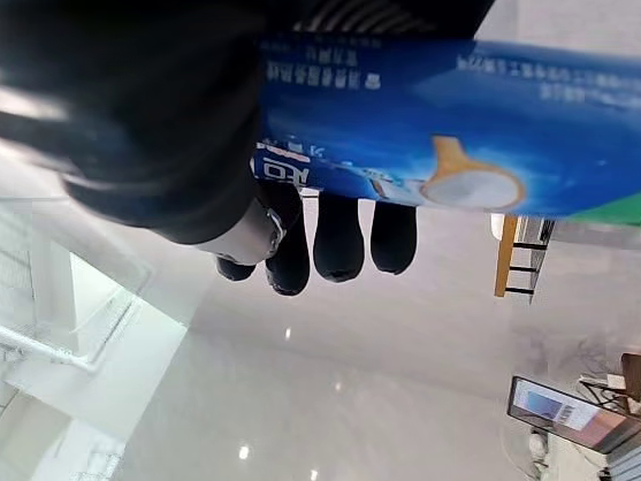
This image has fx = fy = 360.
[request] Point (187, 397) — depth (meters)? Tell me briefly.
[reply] Depth: 1.80 metres.
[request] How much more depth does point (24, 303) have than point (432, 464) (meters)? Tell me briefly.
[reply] It's 0.46 metres deeper.
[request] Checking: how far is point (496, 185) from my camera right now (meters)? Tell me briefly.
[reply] Close to 0.09 metres.
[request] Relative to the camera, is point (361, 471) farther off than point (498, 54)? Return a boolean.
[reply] True
